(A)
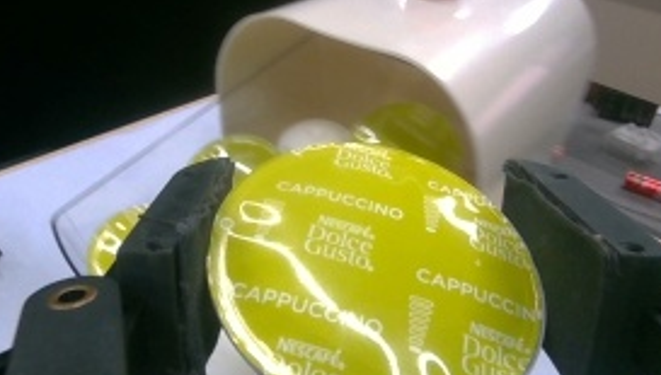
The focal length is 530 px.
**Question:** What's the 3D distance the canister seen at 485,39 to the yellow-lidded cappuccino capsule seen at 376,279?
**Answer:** 14.3 cm

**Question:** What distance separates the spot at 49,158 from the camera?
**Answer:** 46.4 cm

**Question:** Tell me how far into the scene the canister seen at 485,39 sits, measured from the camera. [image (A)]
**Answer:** 19.8 cm

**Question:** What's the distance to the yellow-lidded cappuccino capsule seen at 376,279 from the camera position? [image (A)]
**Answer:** 8.5 cm

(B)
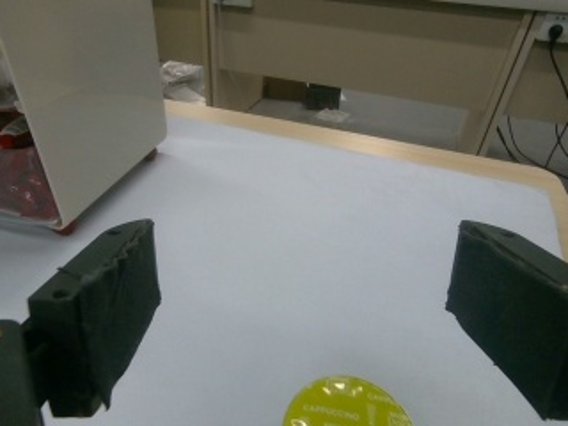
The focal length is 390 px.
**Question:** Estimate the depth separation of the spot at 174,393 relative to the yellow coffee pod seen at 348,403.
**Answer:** 3.6 cm

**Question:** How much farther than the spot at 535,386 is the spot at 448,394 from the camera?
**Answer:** 13.3 cm

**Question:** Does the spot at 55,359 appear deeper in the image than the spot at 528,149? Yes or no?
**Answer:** no

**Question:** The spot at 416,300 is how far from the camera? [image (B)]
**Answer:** 25.6 cm

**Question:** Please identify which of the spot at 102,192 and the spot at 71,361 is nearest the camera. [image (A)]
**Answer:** the spot at 71,361

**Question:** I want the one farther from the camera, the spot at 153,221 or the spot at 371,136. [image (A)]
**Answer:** the spot at 371,136

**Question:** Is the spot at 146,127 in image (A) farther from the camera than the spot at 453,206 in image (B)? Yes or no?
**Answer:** yes

